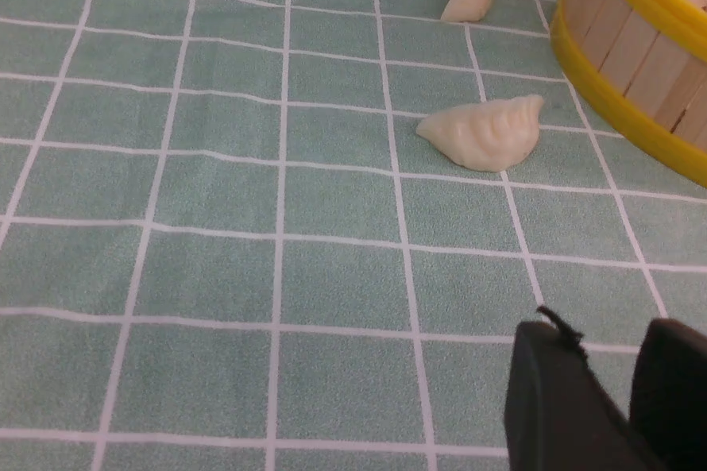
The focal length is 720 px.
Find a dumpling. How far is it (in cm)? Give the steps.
Position in the image: (483, 134)
Endpoints: (432, 144), (538, 130)
Size in the image = √((538 − 432)² + (144 − 130)²) = 107 px
True size ≈ 4.8 cm
Depth = focal length × true size / size in the image = 720 × 4.8 / 107 = 32.3 cm
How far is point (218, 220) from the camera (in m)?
0.270
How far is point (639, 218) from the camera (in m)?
0.310
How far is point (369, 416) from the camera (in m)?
0.227
